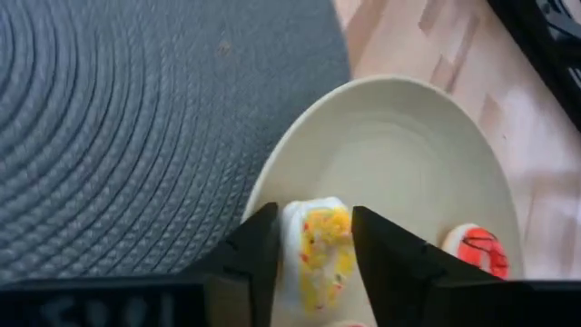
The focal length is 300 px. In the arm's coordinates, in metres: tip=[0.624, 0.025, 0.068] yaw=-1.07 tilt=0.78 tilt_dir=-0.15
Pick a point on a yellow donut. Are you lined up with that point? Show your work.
Yellow donut: pixel (318, 247)
Spot straight below the gripper: (320, 218)
Offset right in the picture ≈ -0.007 m
Offset up in the picture ≈ -0.011 m
Picture right, in the arm's axes = (cos(yaw), sin(yaw)) = (cos(-1.07), sin(-1.07)) = (0.480, -0.877)
Picture up, in the arm's axes = (-sin(yaw), cos(yaw)) = (0.877, 0.480)
Move = offset right · picture right + offset up · picture up = -0.007 · (0.480, -0.877) + (-0.011) · (0.877, 0.480) = (-0.013, 0.001) m
New position = tip + move = (0.624, 0.025) + (-0.013, 0.001) = (0.611, 0.026) m
Distance to move = √((-0.013)² + 0.001²) = 0.013 m
Lined up (within 0.02 m)? 0.013 < 0.02, so yes
